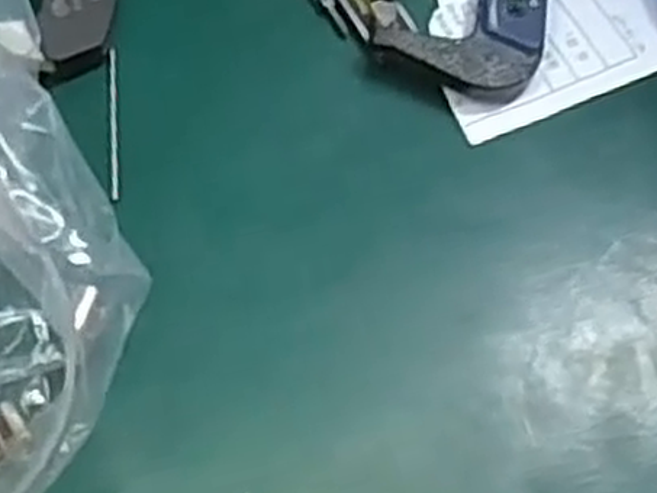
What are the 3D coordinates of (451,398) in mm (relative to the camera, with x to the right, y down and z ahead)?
(32, 39, 297)

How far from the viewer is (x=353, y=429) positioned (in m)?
0.295

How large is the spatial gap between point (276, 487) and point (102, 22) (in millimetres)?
147

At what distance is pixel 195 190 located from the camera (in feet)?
1.055

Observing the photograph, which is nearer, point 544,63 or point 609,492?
point 609,492

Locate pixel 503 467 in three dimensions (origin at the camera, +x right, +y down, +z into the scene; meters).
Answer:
(0.044, 0.056, 0.289)

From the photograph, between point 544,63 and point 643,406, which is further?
point 544,63

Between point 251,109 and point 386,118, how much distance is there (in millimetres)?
41

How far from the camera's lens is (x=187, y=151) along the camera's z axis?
0.327m

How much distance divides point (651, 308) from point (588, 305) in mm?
18

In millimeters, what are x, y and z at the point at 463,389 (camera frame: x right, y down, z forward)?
(35, 37, 298)

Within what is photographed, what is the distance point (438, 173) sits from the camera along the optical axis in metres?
0.330

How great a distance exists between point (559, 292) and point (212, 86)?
119 millimetres

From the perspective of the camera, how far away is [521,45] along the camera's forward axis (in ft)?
1.086

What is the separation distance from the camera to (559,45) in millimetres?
345

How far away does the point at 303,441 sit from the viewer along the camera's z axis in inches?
11.57

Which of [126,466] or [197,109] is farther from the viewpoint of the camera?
[197,109]

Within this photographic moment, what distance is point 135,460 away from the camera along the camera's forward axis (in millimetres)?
292

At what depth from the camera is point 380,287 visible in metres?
0.311

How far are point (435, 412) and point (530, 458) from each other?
26mm

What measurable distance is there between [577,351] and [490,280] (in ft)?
0.100
